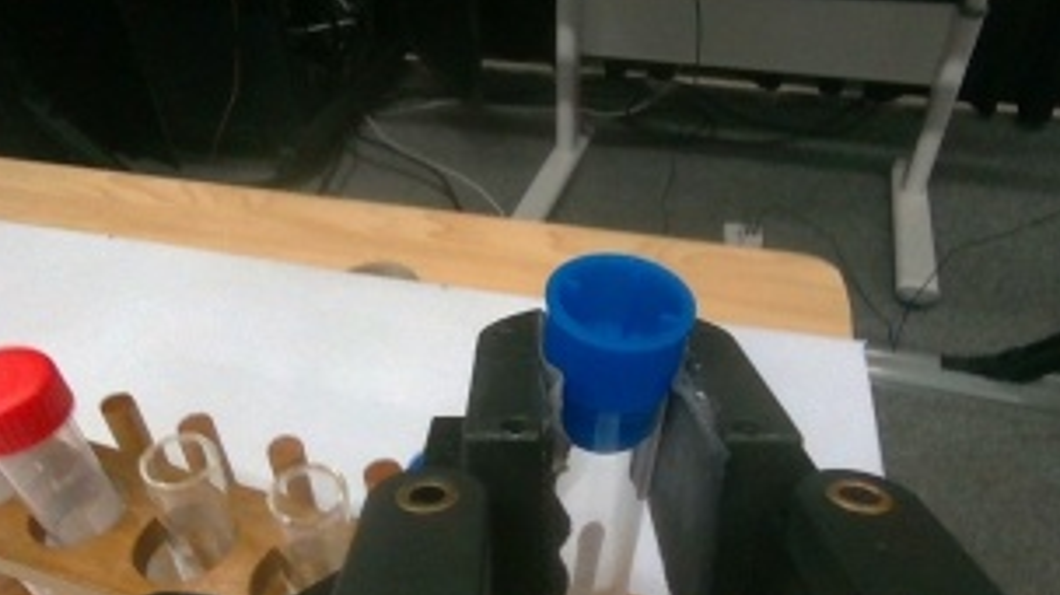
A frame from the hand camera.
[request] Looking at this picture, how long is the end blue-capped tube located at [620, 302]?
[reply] 0.022 m
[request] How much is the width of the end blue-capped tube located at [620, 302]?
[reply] 0.015 m
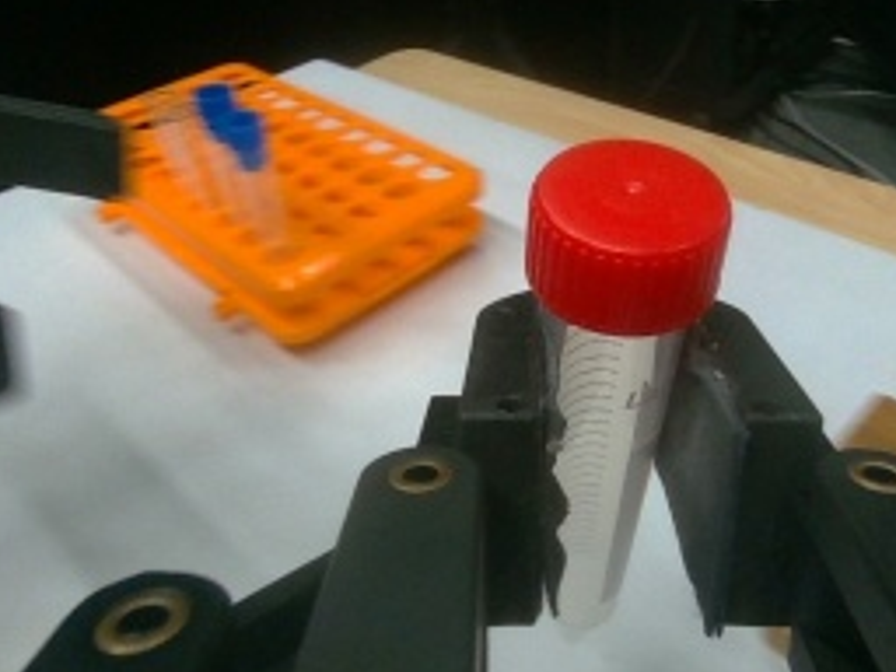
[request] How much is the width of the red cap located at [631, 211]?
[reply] 0.019 m
